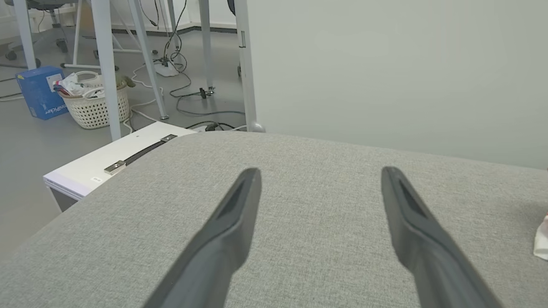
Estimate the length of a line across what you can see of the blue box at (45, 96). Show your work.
True size ≈ 20.8 cm
Opposite edges: (37, 68), (51, 117)
Apparent size = √((51 − 37)² + (117 − 68)²) = 51 px
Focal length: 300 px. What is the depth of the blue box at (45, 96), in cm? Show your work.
Depth = focal length × true size / apparent size = 300 × 20.8 / 51 = 122.4 cm
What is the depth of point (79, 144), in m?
1.153
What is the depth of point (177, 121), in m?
1.340
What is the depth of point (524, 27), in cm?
48.3
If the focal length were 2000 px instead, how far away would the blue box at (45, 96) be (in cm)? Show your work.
Depth = focal length × true size / apparent size = 2000 × 20.8 / 51 = 815.7 cm
